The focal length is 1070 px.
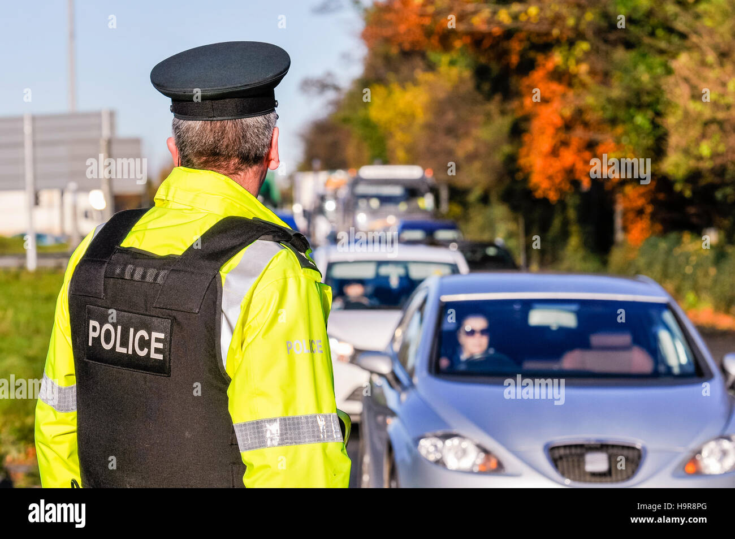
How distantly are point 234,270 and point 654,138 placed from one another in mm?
17343

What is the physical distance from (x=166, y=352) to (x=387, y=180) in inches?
1180

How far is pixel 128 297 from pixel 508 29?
713 inches

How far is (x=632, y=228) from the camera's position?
25.8m

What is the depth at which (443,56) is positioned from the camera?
35688 mm

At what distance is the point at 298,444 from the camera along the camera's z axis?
6.93ft

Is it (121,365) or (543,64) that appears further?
(543,64)

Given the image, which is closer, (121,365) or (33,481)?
(121,365)

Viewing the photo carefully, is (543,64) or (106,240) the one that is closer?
(106,240)

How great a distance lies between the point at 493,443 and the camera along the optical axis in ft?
15.2

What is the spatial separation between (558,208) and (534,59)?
943cm

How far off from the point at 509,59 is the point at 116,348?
68.8 ft

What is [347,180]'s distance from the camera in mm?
34281

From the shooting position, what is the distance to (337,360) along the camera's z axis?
849 cm

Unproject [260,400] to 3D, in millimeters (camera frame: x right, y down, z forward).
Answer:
(-210, 256, 2104)

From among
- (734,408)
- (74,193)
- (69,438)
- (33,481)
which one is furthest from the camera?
(74,193)

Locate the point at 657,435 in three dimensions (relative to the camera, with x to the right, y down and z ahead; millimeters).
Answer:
(1245, 710, 4598)

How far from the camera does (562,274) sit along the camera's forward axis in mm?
6543

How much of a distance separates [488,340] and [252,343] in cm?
390

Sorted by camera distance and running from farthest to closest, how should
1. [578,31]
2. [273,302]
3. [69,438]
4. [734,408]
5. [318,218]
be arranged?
[318,218], [578,31], [734,408], [69,438], [273,302]

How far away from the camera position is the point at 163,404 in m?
2.27

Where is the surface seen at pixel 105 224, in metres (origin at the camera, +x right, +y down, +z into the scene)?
(-0.62, -0.11, 2.55)
